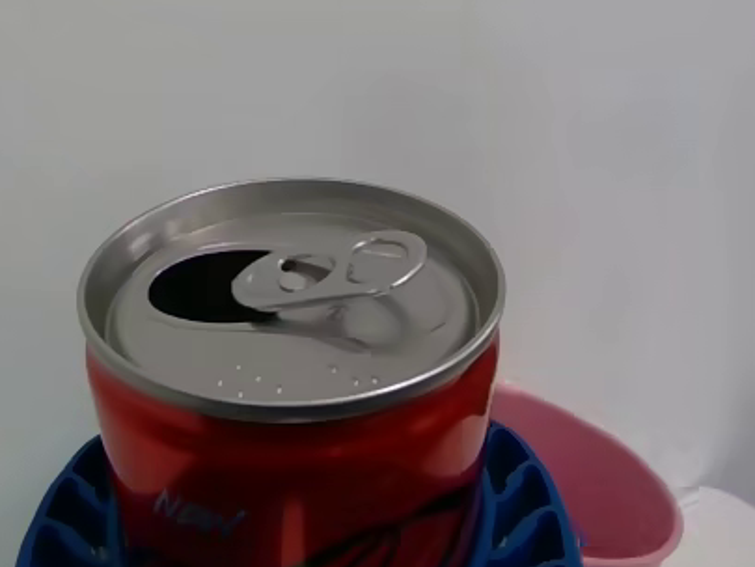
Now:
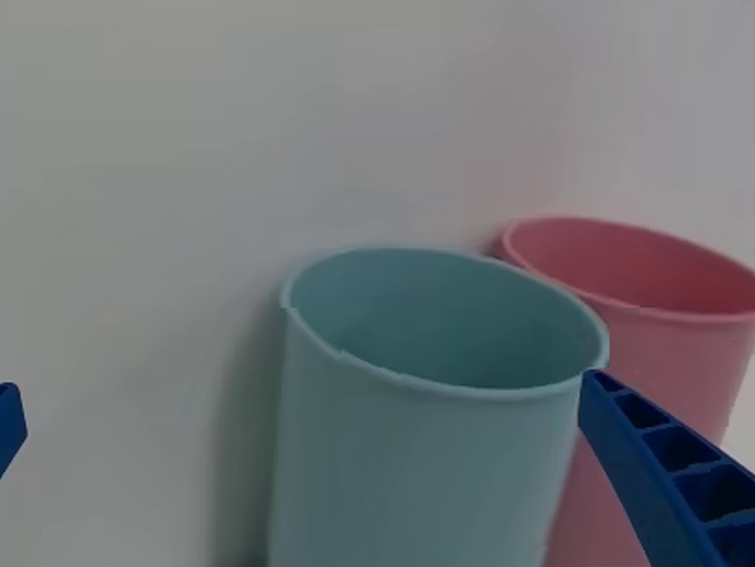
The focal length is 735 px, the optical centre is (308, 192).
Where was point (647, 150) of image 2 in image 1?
[558, 317]
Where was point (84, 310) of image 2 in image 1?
out of view
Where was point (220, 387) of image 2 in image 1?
out of view
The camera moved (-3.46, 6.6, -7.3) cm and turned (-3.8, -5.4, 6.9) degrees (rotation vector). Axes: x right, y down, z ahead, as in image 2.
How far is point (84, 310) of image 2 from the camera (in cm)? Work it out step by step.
In image 1: out of view, so can't triangulate
Estimated depth ≈ 36.8 cm
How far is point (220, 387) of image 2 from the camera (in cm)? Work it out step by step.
In image 1: out of view, so can't triangulate
Estimated depth ≈ 42.7 cm
